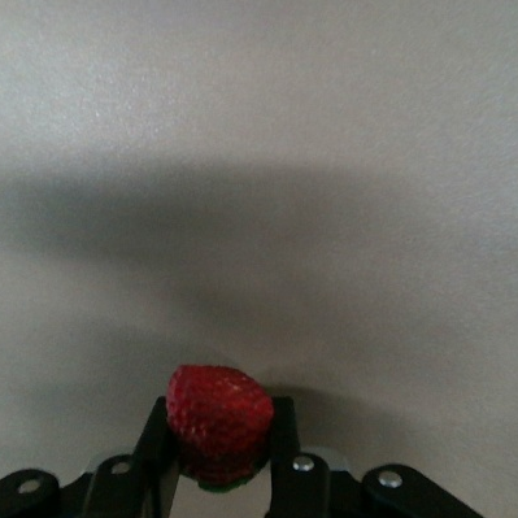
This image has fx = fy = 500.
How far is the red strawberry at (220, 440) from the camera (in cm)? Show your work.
Actual size: about 3.3 cm
Edges: (220, 366), (220, 491)
Size in pixels = 491 - 366 = 125 px
Depth = focal length * actual size / size in pixels = 500 * 3.3 / 125 = 13.2 cm
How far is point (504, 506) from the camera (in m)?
0.146
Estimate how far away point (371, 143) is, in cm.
14.7
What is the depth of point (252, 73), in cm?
15.6
